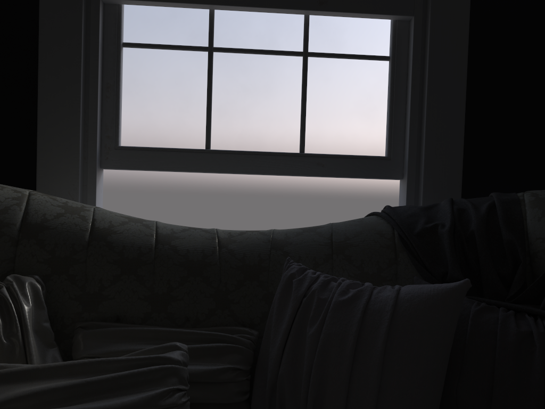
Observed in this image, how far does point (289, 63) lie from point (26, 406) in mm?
1689

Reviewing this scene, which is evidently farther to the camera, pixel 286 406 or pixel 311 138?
pixel 311 138

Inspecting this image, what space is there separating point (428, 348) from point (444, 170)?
1142 mm

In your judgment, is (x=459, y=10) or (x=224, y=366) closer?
(x=224, y=366)

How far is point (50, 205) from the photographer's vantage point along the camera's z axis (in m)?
1.56

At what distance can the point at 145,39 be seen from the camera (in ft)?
6.89

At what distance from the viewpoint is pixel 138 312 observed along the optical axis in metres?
1.45

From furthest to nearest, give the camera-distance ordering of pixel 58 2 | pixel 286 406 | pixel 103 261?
pixel 58 2 > pixel 103 261 > pixel 286 406

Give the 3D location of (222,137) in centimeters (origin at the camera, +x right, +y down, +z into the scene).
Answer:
(-23, -35, 214)

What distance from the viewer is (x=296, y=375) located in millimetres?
1230

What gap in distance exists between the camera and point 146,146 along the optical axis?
6.95ft

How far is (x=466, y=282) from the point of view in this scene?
1.22 meters

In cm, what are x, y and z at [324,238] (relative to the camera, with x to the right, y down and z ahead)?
(18, 8, 161)

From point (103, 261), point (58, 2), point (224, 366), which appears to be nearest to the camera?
point (224, 366)

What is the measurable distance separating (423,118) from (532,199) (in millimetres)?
732

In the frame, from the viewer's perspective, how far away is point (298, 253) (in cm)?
157

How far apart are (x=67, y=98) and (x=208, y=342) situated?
1252 mm

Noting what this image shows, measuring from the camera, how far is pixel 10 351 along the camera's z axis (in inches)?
47.4

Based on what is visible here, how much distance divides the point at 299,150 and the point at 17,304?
1308 millimetres

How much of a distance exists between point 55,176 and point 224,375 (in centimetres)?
121

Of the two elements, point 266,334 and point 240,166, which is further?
point 240,166

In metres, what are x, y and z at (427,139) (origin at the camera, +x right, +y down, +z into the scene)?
(0.68, -0.33, 2.08)

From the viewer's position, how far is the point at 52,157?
78.3 inches
